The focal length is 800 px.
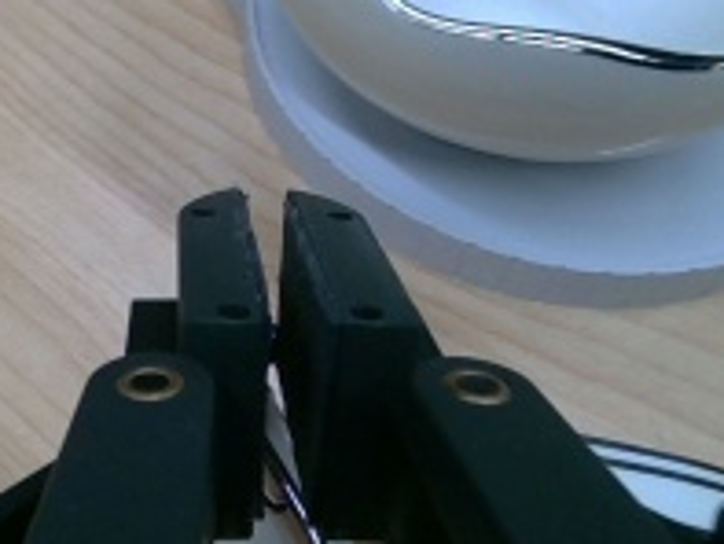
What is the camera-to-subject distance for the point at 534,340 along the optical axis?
19.8cm

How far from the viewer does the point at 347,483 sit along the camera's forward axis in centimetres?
8.4

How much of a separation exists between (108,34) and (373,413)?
0.184 m

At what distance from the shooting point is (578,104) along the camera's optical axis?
0.157m

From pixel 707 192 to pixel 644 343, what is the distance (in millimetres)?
42

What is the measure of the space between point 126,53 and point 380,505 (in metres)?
0.178

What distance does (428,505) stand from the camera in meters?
0.075

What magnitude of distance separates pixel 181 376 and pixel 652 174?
169mm

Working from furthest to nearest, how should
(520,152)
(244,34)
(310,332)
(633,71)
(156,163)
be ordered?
(244,34), (156,163), (520,152), (633,71), (310,332)

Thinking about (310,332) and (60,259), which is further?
(60,259)

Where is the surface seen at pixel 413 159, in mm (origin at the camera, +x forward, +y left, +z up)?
(204, -12, 28)

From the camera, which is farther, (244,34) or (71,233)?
(244,34)

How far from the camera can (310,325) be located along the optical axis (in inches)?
3.38

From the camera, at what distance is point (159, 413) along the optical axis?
67mm

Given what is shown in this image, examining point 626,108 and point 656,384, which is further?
point 656,384

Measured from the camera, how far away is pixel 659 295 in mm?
205

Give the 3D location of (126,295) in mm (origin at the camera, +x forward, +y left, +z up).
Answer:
(184, 56, -6)

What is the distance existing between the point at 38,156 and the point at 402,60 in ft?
0.336

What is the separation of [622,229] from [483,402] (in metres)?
0.139

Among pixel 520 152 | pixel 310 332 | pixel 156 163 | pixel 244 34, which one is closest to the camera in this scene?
pixel 310 332

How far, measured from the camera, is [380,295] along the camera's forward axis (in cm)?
8.5

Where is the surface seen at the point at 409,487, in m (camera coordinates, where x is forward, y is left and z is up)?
(0.079, -0.004, -0.020)

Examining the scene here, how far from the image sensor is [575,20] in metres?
0.203
